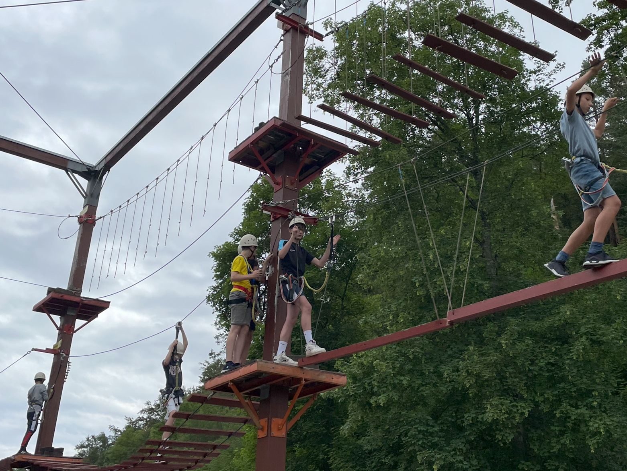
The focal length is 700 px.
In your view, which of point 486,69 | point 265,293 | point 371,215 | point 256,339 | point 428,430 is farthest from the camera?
point 256,339

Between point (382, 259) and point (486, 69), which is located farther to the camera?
point (382, 259)

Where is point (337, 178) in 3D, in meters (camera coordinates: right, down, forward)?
(0.73, -1.73, 21.30)

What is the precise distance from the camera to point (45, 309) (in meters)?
15.1

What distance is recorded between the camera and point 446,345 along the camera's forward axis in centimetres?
1591

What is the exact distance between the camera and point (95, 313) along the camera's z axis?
1549 cm

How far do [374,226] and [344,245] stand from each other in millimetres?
4716

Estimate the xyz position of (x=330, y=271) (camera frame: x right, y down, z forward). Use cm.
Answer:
(55, 110, 2165)

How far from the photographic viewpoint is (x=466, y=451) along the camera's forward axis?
1441 cm

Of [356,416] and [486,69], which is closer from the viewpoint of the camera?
[486,69]

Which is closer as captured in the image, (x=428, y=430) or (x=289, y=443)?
(x=428, y=430)

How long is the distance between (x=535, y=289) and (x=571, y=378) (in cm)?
881

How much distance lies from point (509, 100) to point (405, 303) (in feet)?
18.1

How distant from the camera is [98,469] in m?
12.1

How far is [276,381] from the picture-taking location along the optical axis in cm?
820

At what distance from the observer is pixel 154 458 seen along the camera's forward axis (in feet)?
35.5

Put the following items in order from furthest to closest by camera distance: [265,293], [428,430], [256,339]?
[256,339] > [428,430] > [265,293]

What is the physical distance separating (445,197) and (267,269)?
9113 mm

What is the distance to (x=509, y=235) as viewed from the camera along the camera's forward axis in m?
15.7

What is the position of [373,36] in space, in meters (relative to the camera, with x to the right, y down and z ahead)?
(1.56, -5.13, 17.95)

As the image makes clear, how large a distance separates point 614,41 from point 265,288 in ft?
28.6

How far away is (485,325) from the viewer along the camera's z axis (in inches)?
633

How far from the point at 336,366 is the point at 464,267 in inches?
168
